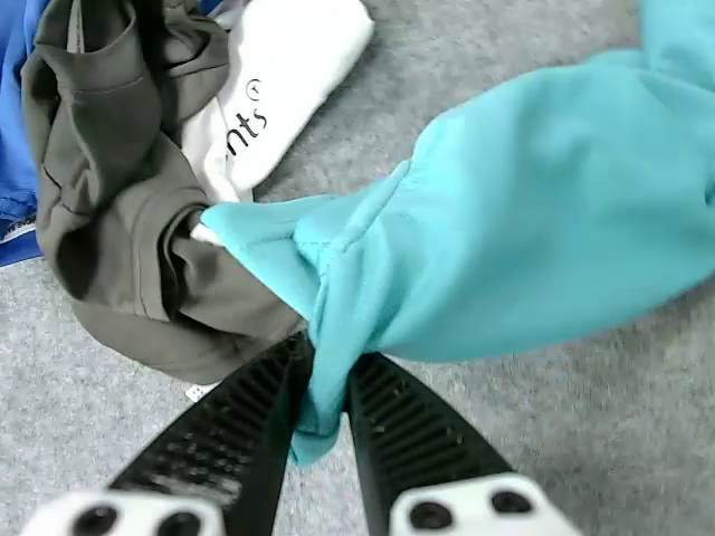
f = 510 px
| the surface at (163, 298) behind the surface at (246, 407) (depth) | 16 cm. |
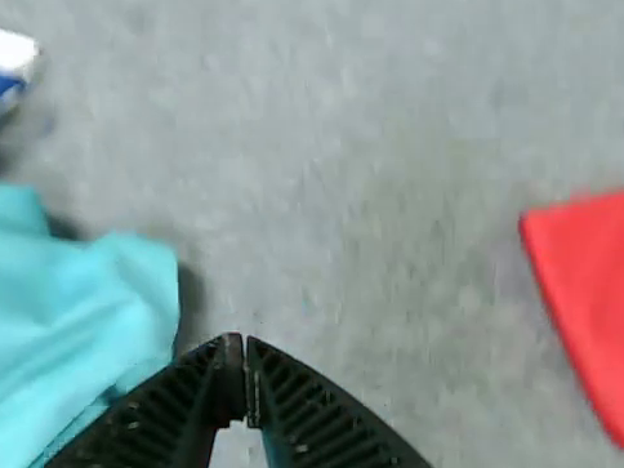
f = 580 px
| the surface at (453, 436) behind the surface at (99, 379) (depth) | 7 cm. |
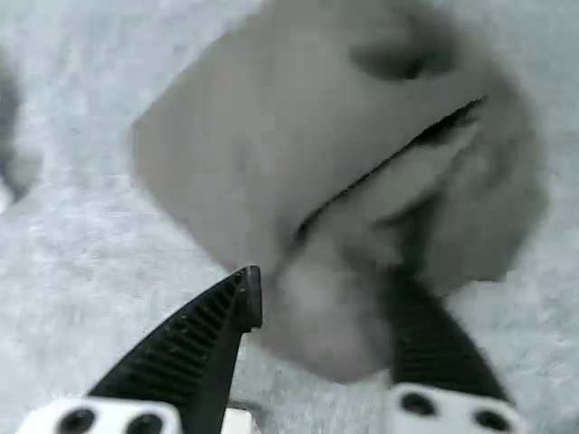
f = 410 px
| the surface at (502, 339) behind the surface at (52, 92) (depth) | 6 cm. |
